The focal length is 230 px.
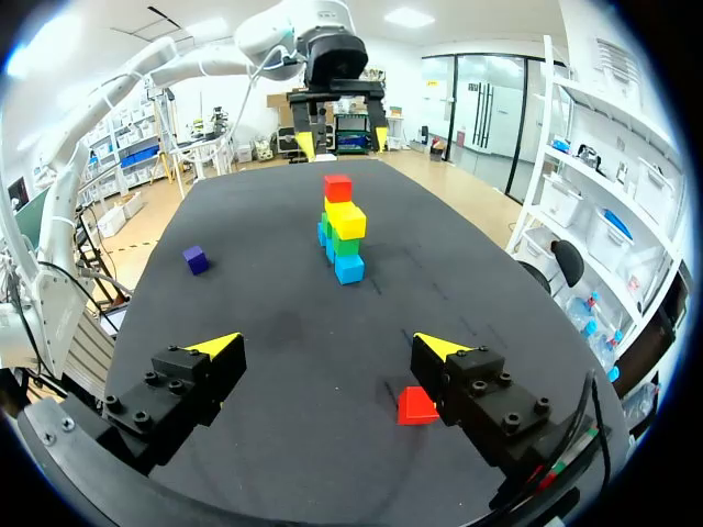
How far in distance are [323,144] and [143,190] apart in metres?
3.31

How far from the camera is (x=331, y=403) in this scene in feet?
0.60

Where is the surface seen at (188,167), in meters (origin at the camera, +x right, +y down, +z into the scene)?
(-2.720, -1.635, 3.390)

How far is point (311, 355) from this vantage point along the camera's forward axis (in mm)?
225

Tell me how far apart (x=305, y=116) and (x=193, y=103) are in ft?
14.31

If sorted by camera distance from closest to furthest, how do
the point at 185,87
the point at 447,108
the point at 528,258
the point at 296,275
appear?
1. the point at 296,275
2. the point at 528,258
3. the point at 185,87
4. the point at 447,108

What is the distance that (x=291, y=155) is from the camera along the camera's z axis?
3.53 meters

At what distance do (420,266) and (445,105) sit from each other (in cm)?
483.1

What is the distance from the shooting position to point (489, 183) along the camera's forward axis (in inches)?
125.84

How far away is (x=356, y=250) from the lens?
306mm

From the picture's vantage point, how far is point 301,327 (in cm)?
25.3

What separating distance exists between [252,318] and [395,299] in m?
0.18

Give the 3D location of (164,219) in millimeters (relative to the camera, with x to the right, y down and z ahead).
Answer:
(-1918, -418, 2034)

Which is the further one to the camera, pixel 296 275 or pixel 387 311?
pixel 296 275

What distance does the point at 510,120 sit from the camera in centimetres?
234.8

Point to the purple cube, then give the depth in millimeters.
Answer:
(194, 259), 303 millimeters

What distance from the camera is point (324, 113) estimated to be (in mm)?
2216

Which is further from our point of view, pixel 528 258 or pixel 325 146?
pixel 325 146
